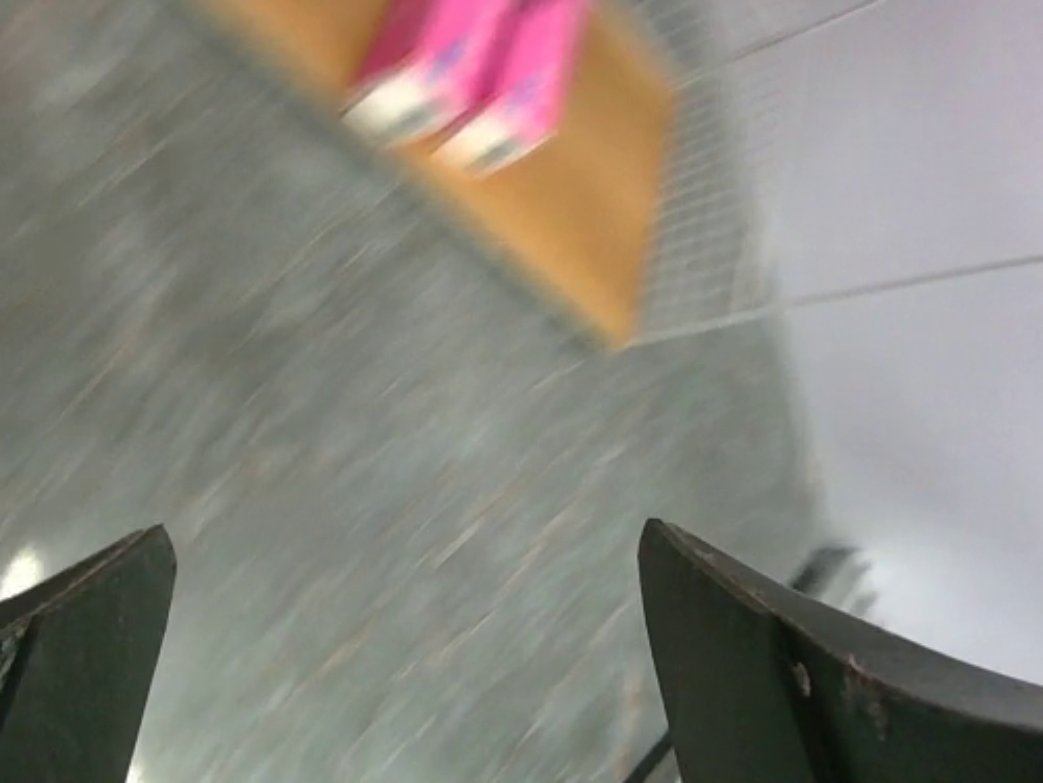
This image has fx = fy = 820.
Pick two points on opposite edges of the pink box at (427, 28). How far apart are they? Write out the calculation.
Real size: about 4.7 cm
Opposite edges: (387, 13), (490, 53)
Size in the image = sqrt((490 - 387)^2 + (53 - 13)^2) = 110 px
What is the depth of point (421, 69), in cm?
31.2
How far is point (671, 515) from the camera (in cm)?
49.6
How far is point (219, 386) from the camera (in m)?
0.30
